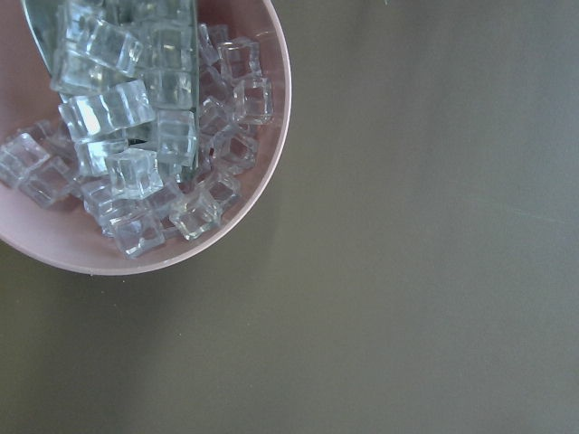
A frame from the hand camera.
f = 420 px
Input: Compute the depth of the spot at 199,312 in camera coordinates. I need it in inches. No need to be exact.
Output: Estimated at 13 inches.
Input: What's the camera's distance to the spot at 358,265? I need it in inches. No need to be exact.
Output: About 13 inches.
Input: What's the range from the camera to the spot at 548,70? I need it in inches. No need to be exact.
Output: About 12 inches from the camera.
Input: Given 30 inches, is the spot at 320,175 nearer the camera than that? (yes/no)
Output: Yes.
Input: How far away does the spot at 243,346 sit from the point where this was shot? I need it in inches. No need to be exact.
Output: I'd estimate 13 inches.
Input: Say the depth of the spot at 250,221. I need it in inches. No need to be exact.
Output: It's roughly 13 inches from the lens.
